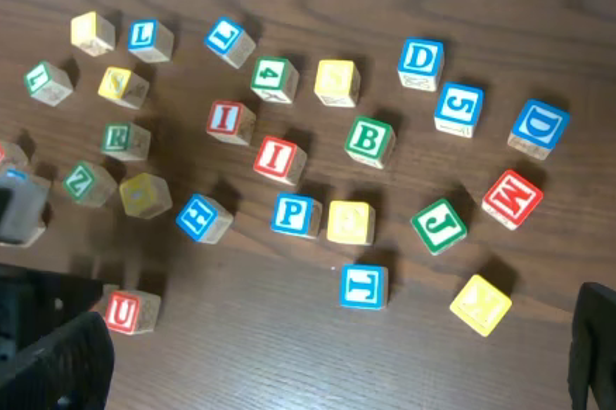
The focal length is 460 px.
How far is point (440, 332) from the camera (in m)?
0.336
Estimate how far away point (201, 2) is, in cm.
47.3
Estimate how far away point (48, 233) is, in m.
0.459
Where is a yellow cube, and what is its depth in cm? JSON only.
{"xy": [481, 305], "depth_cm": 30.6}
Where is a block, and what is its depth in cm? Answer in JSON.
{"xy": [542, 122], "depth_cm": 32.2}
